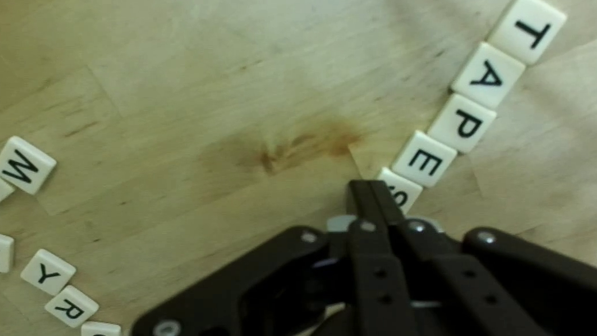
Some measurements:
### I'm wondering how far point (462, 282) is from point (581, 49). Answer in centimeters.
10.7 centimeters

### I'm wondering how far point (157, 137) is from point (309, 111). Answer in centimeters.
6.1 centimeters

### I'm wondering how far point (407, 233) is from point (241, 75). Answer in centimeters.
8.1 centimeters

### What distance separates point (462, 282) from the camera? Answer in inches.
3.7 inches

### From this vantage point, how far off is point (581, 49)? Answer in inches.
5.9 inches

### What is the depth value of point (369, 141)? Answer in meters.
0.166 meters

